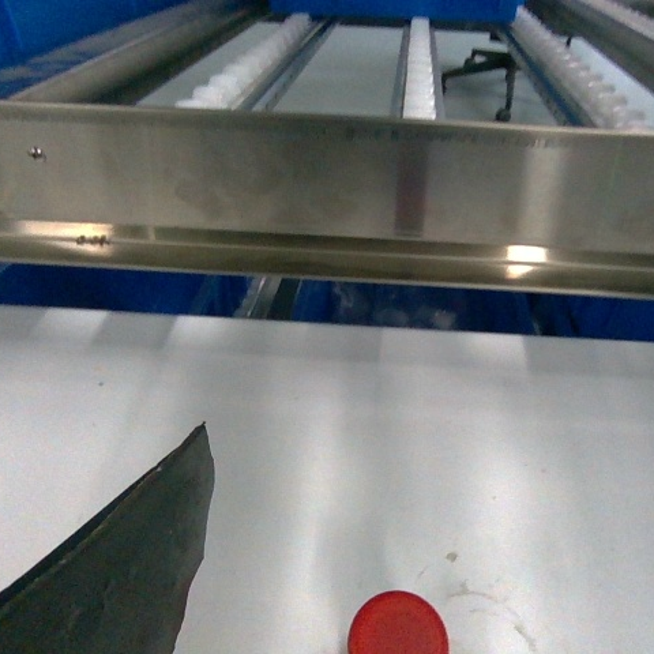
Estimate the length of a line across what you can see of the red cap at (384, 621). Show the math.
True span ≈ 3.4 cm
Edges: (352, 621), (443, 621)
Apparent span = 443 - 352 = 91 px
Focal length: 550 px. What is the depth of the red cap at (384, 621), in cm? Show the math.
Depth = focal length · true span / apparent span = 550 · 3.4 / 91 = 20.5 cm
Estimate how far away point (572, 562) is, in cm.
29.3
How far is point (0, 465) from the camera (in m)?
0.323
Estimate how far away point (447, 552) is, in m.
0.295
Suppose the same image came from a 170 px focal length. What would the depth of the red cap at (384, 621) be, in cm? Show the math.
Depth = focal length · true span / apparent span = 170 · 3.4 / 91 = 6.4 cm
